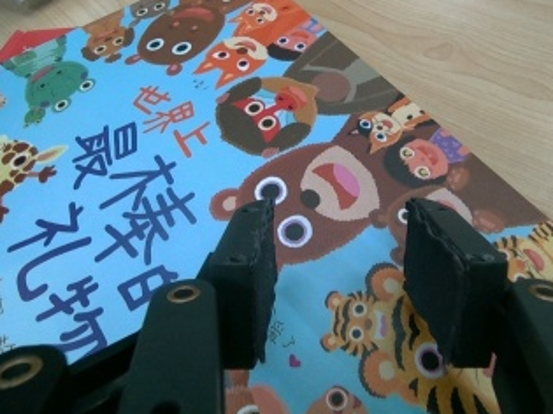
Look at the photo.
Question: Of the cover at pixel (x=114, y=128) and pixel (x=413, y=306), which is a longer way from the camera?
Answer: The cover at pixel (x=114, y=128) is deeper.

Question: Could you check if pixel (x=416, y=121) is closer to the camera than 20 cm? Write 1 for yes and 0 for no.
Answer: 1

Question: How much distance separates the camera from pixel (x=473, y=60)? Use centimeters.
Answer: The depth is 17.4 cm.

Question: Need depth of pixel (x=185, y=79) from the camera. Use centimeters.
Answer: About 17.5 cm.

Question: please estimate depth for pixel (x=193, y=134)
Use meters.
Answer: I'd say 0.155 m.

